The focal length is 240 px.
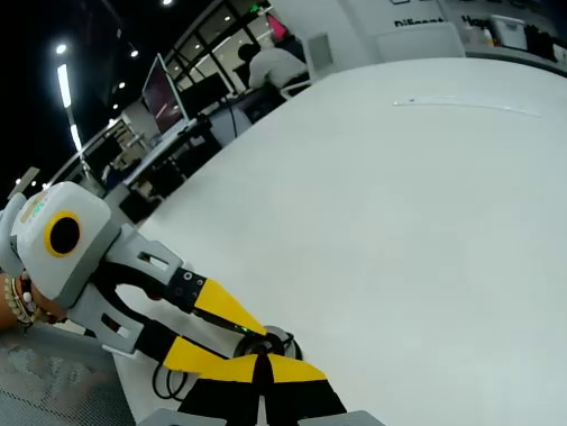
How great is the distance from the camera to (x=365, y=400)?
9.3 cm

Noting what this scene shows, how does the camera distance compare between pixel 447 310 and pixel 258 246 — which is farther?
pixel 258 246

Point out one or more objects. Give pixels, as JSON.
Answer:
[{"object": "black rubber ring", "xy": [284, 345]}]

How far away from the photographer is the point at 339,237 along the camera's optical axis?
199 millimetres

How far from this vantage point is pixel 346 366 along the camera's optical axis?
4.47 inches

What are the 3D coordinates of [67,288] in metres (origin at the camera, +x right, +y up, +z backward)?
(-0.129, -0.042, -0.093)

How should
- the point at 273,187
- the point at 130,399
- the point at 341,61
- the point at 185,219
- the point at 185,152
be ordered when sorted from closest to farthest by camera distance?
the point at 130,399
the point at 273,187
the point at 185,219
the point at 341,61
the point at 185,152

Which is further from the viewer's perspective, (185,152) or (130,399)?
(185,152)

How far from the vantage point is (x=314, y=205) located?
0.820 feet

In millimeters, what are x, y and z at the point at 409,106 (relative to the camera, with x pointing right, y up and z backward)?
(225, 193, -351)

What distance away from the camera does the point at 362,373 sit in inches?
4.19

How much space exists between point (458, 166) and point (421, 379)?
0.20 meters

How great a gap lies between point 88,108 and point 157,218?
179.68 inches

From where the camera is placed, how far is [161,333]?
11.2 cm

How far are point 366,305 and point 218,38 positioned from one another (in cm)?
437.7

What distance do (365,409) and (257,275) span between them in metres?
0.14

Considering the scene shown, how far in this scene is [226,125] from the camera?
1939 mm

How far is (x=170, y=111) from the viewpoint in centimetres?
63.2
